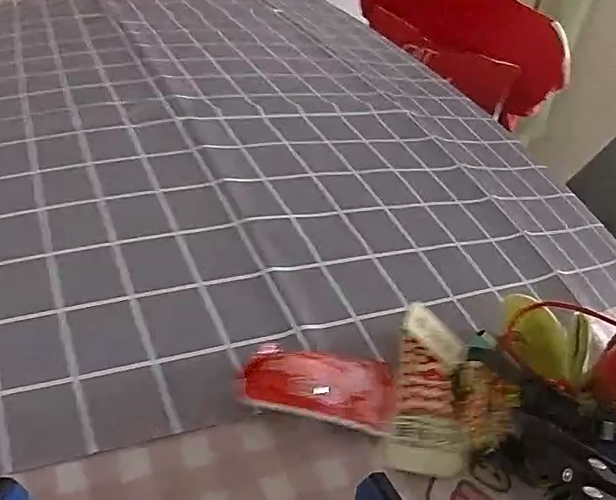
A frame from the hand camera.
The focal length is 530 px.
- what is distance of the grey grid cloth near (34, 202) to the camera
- approximately 27.0 centimetres
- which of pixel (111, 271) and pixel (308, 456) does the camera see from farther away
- pixel (111, 271)
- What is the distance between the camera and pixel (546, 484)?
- approximately 21.0 centimetres
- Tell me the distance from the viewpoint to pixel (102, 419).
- approximately 18.7 centimetres
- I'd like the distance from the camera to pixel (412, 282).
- approximately 29.4 centimetres
